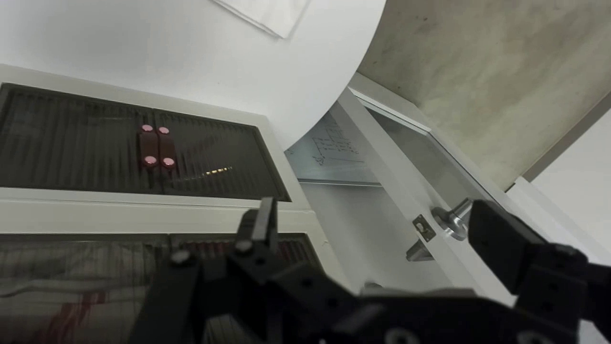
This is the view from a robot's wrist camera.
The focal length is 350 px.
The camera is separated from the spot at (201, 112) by 0.644 meters.
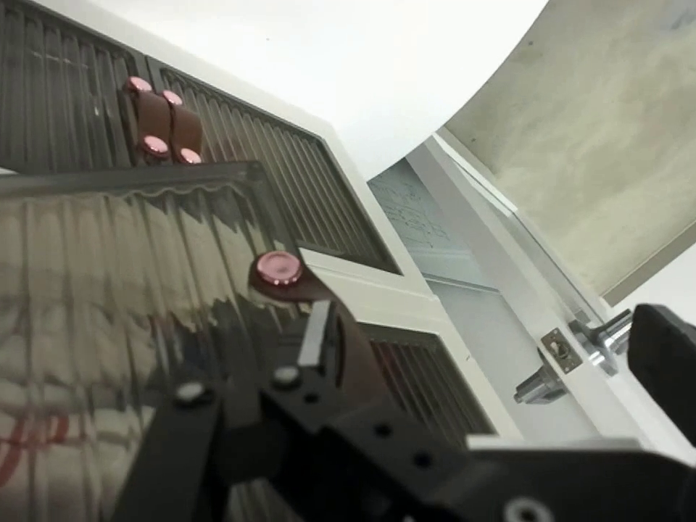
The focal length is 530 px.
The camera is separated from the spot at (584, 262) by 2.770 meters.
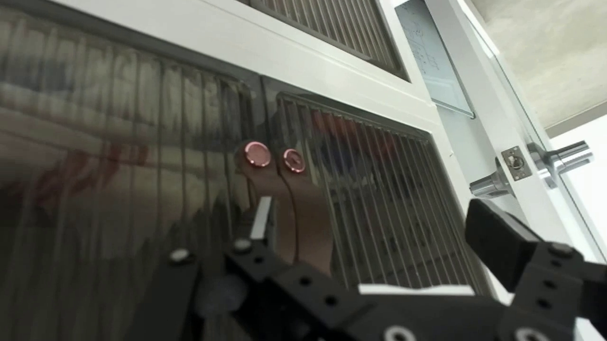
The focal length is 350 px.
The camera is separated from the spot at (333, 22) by 0.337 meters.
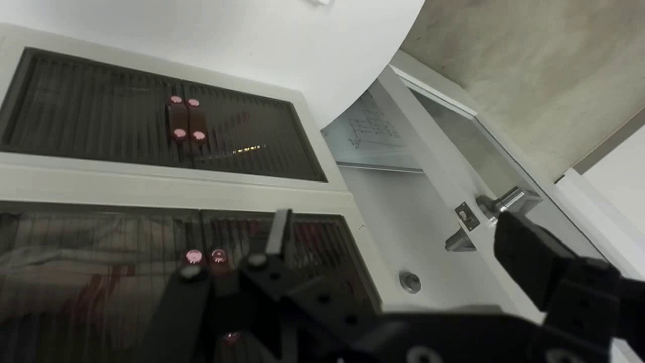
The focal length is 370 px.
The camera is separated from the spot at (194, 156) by 0.472 meters.
